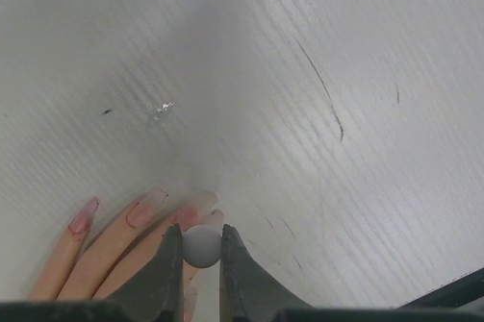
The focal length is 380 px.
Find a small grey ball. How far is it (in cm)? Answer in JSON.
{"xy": [201, 239], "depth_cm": 13.5}
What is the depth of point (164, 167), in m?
0.18
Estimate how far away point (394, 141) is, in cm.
17.1
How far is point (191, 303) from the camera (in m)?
0.21
